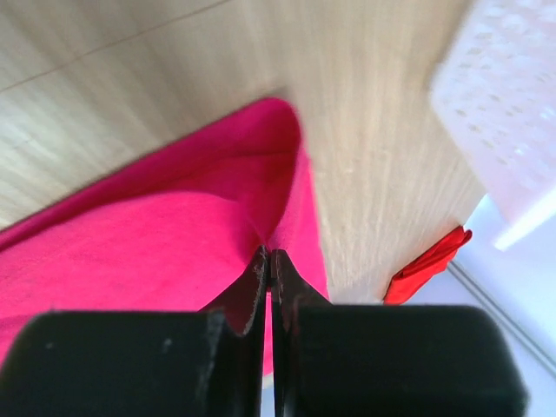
| far object the point at (208, 84) vs the point at (512, 65) | point at (512, 65) |
| straight-line distance the point at (276, 145) to the point at (30, 206) (centimeters) | 11 |
| extra camera distance the point at (214, 164) compared to the point at (30, 206) (centimeters) | 4 |
| closest between the point at (276, 145) and the point at (536, 253) | point at (276, 145) |
| 3D dist the point at (208, 84) to the point at (353, 267) (centimeters) | 38 |
